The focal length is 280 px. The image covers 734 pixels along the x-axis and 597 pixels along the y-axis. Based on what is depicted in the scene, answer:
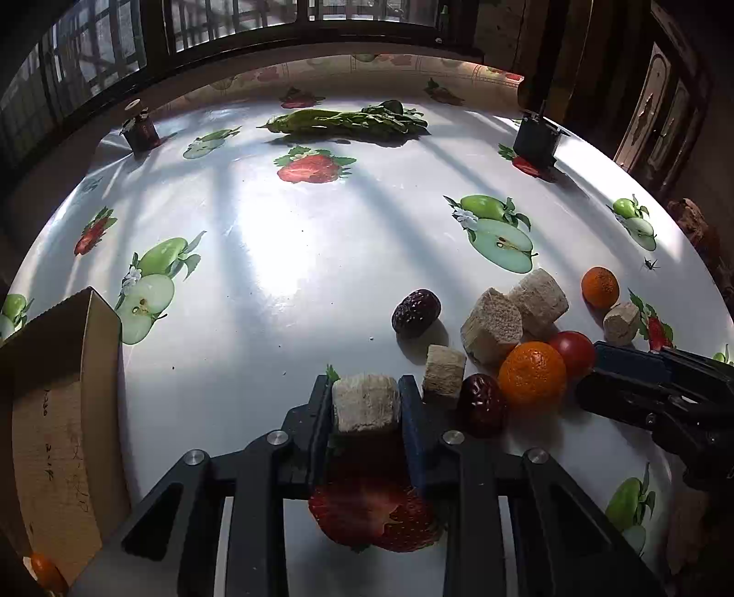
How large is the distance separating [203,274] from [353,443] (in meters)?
0.139

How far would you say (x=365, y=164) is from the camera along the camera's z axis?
0.240m

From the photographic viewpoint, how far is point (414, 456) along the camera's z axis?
2.98 inches

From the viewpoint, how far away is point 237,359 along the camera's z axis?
0.439ft

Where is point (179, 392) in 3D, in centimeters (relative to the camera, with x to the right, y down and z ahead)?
(-9.9, 4.4, 12.1)

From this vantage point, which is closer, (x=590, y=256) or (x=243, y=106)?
(x=590, y=256)

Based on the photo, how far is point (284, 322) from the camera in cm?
14.7

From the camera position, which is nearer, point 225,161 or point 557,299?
point 557,299

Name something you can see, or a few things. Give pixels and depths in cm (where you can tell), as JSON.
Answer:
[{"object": "greens", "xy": [348, 122], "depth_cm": 26.9}, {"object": "box", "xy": [55, 441]}, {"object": "dates", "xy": [415, 311], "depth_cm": 13.5}, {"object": "tabletop", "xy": [285, 256], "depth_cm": 17.2}]

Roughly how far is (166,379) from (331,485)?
10.4cm

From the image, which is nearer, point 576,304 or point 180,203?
point 576,304

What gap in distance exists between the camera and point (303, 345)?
0.140 m

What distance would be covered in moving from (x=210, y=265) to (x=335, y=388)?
0.126 metres

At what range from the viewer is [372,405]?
101 mm

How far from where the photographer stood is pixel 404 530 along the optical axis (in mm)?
93

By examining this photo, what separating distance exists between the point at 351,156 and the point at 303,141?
0.238 feet

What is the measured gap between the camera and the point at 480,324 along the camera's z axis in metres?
0.126

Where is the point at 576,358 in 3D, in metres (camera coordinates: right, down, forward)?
(0.109, 0.026, 0.115)
